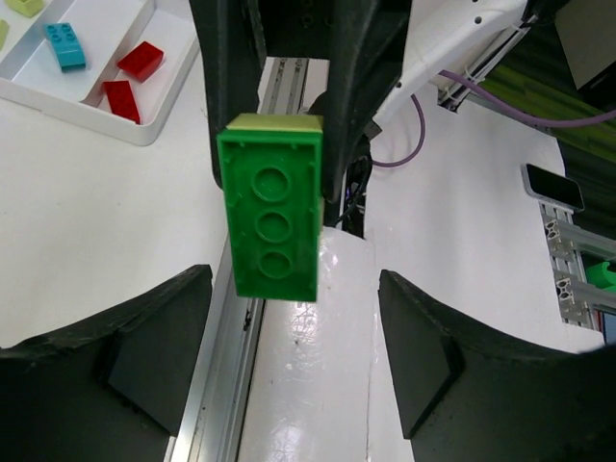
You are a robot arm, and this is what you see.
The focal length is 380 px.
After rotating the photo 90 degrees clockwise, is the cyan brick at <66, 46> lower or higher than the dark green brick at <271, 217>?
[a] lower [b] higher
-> b
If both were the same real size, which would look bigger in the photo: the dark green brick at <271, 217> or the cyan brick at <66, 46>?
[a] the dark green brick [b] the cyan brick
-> a
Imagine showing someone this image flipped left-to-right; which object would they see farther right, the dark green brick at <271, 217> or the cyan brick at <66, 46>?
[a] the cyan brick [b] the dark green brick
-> a
